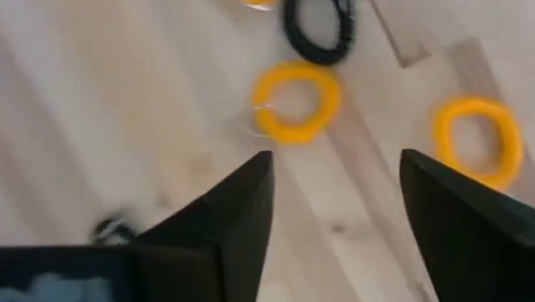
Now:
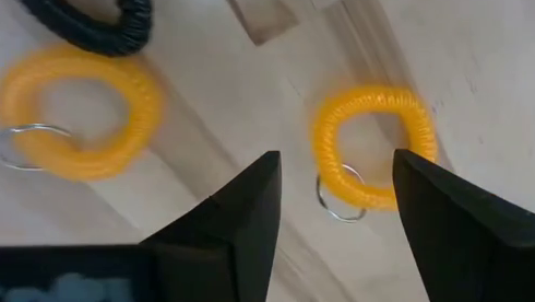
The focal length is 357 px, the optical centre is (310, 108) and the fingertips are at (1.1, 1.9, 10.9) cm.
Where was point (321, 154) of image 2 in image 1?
[438, 143]
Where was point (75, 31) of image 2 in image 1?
[307, 50]
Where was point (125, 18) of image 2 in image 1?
[337, 44]
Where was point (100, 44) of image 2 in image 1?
[320, 58]
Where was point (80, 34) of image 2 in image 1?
[309, 52]
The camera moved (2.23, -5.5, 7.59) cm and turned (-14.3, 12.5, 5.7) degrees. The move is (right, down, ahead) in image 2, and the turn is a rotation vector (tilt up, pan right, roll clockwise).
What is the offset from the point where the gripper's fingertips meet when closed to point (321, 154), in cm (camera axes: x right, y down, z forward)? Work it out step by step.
Same point in image 1: (438, 143)
Lens distortion: small
With the camera's turn undone = (438, 143) rotated by (14.3, -12.5, -5.7) degrees = (354, 45)
Disparity in y = 45 - 154 = -109 px
Pixels from centre = 45 - 108 = -63 px
Depth = (focal length × move down - pixels from centre × move ahead) / disparity = (357 × (-5.5) - (-63) × 7.59) / (-109) = (-1963.5 - (-478.17)) / (-109) = -1485.33 / (-109) = 13.6 cm
Right of the camera = (x - centre x) × depth / focal length = (321 - 310) × 13.6 / 357 = 0.4 cm
Down from the camera = (y - centre y) × depth / focal length = (154 - 108) × 13.6 / 357 = 1.8 cm
From the fingertips = (right, down, depth) - fingertips = (0.4, 1.8, 13.6) - (1.1, 1.9, 10.9) = (-0.7, -0.1, 2.7) cm
Between the fingers? no
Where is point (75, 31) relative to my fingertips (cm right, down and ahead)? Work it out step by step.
Same point in image 1: (307, 50)
Lens distortion: small
With the camera's turn undone = (307, 50) rotated by (14.3, -12.5, -5.7) degrees = (213, -46)
Disparity in x = 213 - 75 = 138 px
Pixels from centre = 213 - 310 = -97 px
Depth = (focal length × move right - pixels from centre × move ahead) / disparity = (357 × 2.23 - (-97) × 7.59) / 138 = (796.11 - (-736.23)) / 138 = 1532.34 / 138 = 11.1 cm
Right of the camera = (x - centre x) × depth / focal length = (75 - 310) × 11.1 / 357 = -7.3 cm
Down from the camera = (y - centre y) × depth / focal length = (31 - 108) × 11.1 / 357 = -2.4 cm
From the fingertips = (right, down, depth) - fingertips = (-7.3, -2.4, 11.1) - (1.1, 1.9, 10.9) = (-8.4, -4.3, 0.2) cm
Between the fingers? no
